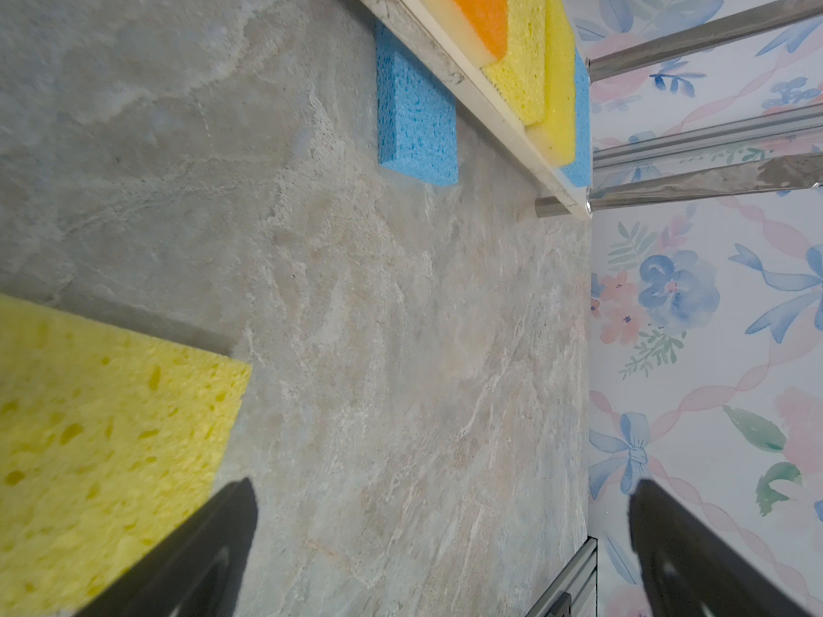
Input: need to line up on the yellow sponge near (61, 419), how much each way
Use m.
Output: left: 0.111 and up: 0.001
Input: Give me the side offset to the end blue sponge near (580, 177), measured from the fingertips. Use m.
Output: right: 0.149
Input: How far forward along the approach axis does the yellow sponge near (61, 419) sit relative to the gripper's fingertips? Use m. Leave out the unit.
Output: 0.026
